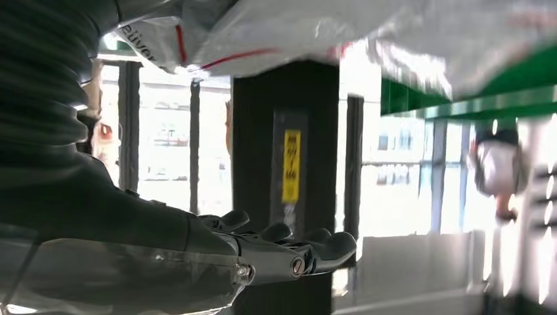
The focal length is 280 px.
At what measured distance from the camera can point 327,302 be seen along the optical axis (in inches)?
14.70

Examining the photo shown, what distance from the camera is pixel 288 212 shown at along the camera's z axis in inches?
13.75

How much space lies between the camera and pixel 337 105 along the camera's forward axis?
14.02 inches

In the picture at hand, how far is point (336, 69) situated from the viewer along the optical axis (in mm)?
353

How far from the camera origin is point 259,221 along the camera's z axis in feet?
1.124
